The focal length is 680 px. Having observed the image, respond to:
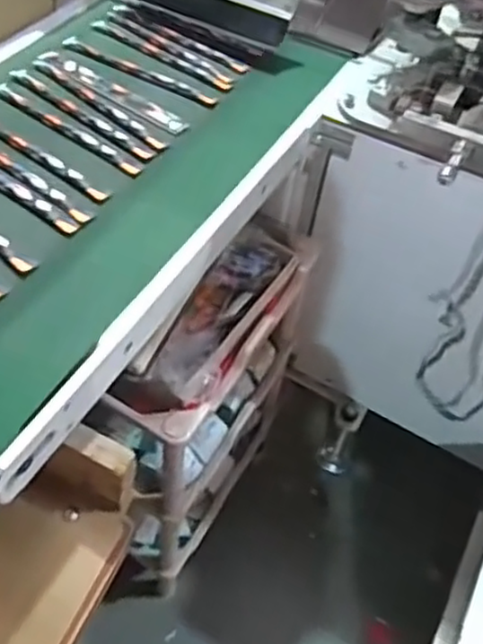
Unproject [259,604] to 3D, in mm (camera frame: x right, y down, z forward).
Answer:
(19, 408, 1107)

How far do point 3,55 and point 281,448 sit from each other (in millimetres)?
773

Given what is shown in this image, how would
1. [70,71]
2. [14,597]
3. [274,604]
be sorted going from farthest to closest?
1. [274,604]
2. [70,71]
3. [14,597]

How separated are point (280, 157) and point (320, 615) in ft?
2.306

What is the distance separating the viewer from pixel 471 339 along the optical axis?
3.103ft

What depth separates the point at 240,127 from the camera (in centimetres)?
77.4

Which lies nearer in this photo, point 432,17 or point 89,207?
point 89,207

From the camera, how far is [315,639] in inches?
41.54

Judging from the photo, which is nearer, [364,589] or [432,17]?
[432,17]

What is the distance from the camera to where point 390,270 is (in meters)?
1.058

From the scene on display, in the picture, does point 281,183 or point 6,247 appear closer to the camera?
point 6,247

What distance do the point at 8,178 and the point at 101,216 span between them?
0.367 feet

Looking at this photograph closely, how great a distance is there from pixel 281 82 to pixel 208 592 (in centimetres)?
75.2

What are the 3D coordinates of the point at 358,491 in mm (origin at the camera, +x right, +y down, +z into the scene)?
(190, 275, 1259)

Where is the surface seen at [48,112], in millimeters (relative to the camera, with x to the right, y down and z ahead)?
(-224, -244, 746)

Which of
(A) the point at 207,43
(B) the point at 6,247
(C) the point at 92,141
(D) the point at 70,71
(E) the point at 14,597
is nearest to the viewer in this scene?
(E) the point at 14,597

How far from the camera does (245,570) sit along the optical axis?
1.124m

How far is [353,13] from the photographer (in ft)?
3.191

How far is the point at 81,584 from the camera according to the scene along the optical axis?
0.577 meters

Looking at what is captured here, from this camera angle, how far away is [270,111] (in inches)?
31.31

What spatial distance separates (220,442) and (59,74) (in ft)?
1.691

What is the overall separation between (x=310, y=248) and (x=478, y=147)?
0.237 m

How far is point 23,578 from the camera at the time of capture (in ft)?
1.887
